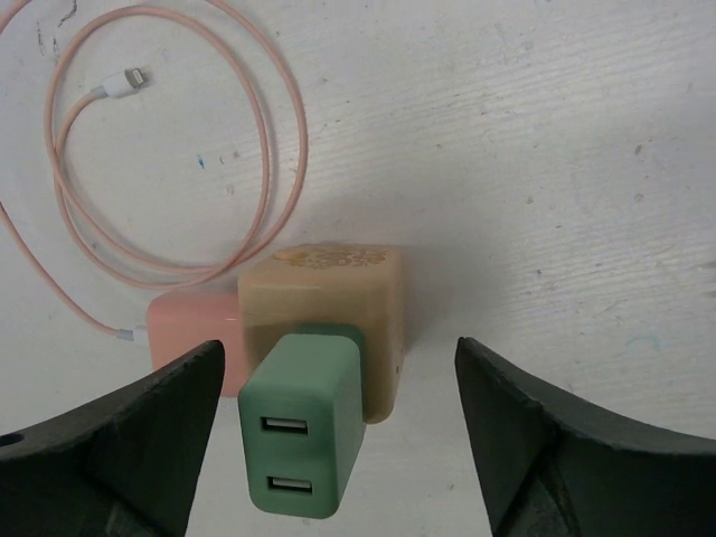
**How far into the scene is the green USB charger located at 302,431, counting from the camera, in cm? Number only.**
10.9

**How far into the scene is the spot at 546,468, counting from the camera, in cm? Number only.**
8.0

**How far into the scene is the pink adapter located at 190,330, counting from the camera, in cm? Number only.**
17.3

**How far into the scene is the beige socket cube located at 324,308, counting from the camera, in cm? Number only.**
14.3

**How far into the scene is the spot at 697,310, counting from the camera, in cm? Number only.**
17.9

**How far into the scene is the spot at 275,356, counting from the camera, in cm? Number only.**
12.0

